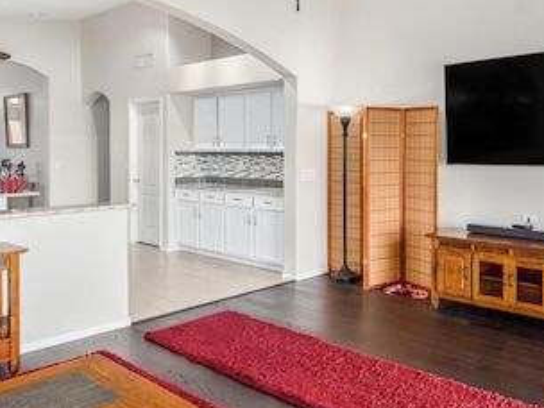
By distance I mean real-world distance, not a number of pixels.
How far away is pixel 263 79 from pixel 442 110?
2124 millimetres

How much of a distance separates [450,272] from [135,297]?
2.84 meters

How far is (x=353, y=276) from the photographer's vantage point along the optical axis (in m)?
5.88

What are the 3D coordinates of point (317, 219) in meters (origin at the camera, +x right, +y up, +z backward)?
(0.50, -0.15, -6.08)

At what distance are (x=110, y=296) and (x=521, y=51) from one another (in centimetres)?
389

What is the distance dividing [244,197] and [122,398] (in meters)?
4.57

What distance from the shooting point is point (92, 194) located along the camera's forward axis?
365 inches

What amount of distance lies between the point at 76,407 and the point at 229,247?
191 inches

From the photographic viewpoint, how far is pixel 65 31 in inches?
348

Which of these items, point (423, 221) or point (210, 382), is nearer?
point (210, 382)

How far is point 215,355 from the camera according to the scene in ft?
12.7

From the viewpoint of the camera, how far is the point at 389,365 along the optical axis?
3604 millimetres

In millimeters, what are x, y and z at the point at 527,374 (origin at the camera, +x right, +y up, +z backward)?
(1569, -1046, -3420)

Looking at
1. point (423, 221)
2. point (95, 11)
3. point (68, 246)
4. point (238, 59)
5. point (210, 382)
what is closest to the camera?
point (210, 382)

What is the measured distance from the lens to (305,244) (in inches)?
236

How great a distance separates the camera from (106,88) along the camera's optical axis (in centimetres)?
858

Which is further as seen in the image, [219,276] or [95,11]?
[95,11]

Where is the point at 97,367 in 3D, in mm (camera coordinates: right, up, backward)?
(-722, -685, -2589)

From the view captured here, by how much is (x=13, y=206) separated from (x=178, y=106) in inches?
119

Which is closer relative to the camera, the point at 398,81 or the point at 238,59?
the point at 398,81

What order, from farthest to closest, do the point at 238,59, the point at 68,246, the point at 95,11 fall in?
1. the point at 95,11
2. the point at 238,59
3. the point at 68,246

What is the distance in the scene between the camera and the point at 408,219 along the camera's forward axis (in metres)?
5.64

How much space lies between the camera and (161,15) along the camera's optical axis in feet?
24.8
